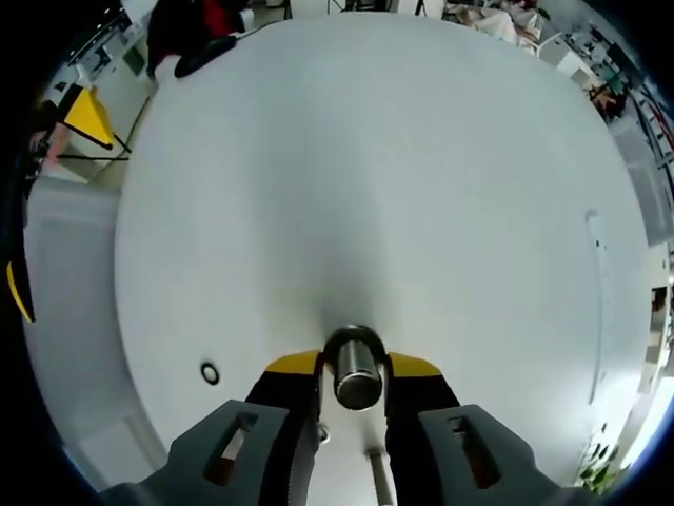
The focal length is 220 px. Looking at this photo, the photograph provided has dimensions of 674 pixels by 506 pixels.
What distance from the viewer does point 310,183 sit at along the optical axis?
0.508ft

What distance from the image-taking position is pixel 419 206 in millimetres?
152

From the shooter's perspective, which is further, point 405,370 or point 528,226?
point 528,226

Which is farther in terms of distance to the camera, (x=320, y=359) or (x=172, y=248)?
(x=172, y=248)

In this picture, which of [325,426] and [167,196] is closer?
[325,426]

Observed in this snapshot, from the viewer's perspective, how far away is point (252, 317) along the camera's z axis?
141 millimetres

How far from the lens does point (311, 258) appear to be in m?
0.147

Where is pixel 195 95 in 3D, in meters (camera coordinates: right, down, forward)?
(-0.189, -0.205, 0.178)

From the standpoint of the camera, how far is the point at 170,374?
0.435 ft

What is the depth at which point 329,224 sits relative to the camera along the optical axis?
0.150 meters

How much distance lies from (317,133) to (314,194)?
57 mm

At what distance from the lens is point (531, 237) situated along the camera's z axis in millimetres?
149

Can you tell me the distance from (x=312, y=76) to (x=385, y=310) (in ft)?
0.764

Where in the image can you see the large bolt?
[357,371]

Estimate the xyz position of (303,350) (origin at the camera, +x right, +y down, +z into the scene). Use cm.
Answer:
(-2.7, 6.2, 13.8)

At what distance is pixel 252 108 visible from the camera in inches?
6.64

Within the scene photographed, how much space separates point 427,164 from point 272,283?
0.145m

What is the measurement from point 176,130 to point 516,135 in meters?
0.384
